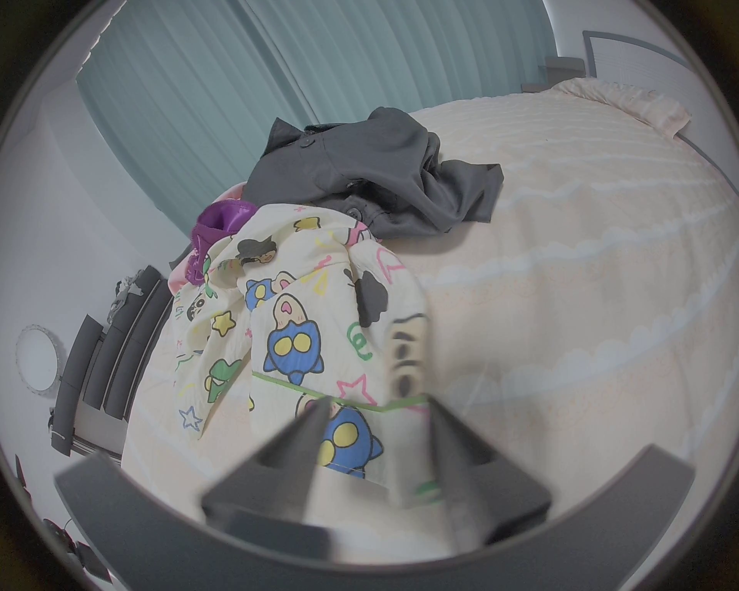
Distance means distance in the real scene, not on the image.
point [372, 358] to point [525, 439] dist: 87 mm
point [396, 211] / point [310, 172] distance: 78 mm
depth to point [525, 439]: 63 mm
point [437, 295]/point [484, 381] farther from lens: Point [437, 295]
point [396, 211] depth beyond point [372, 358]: 21 mm
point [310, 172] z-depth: 139 mm
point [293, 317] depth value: 125 mm
